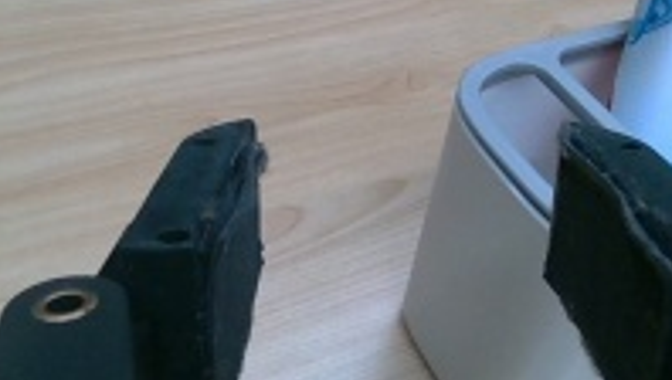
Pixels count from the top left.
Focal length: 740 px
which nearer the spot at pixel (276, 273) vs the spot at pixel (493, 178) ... the spot at pixel (493, 178)
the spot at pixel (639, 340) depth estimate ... 81 millimetres
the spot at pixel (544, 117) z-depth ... 222 millimetres
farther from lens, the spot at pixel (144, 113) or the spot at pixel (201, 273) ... the spot at pixel (144, 113)
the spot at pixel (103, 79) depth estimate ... 351 millimetres
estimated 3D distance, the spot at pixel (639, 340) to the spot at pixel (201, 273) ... 47 millimetres
